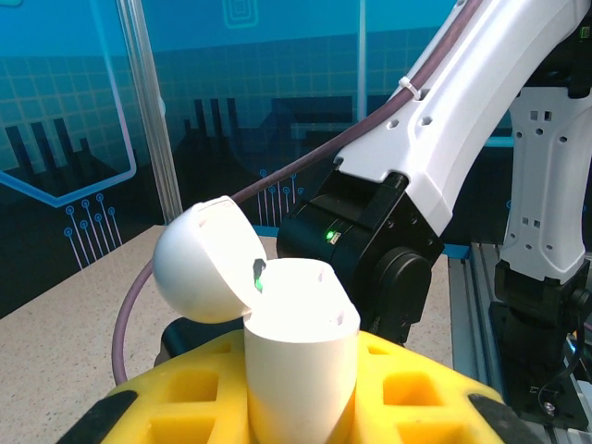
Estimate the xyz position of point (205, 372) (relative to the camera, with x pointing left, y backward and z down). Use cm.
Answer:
(1.8, -7.1, 3.0)

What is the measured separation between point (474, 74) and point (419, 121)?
3.7 centimetres

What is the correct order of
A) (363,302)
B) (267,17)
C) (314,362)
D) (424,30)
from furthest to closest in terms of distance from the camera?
(267,17)
(424,30)
(363,302)
(314,362)

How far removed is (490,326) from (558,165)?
28.7 cm

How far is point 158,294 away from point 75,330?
0.136 metres

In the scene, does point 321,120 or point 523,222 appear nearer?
point 523,222

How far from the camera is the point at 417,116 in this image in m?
0.191

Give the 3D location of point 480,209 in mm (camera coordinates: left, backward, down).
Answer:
(-365, -708, -24)

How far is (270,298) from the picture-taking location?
0.072 metres

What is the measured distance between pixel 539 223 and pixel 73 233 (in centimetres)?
77.8

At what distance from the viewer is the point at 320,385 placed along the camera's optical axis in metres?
0.060

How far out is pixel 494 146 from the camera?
65.6 cm

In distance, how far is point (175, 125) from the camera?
2.870 feet

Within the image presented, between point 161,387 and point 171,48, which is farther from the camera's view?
point 171,48

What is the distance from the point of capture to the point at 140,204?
2.882 ft

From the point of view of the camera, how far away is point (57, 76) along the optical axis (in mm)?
663

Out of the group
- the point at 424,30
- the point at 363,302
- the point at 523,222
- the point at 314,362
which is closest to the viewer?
the point at 314,362

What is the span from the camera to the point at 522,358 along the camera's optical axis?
0.431m

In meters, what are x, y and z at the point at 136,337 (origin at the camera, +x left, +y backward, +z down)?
(0.239, -0.537, 0.174)

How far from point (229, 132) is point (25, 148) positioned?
39.1cm

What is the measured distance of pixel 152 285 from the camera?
2.212 ft

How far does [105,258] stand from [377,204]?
2.495ft

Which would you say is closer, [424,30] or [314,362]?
[314,362]
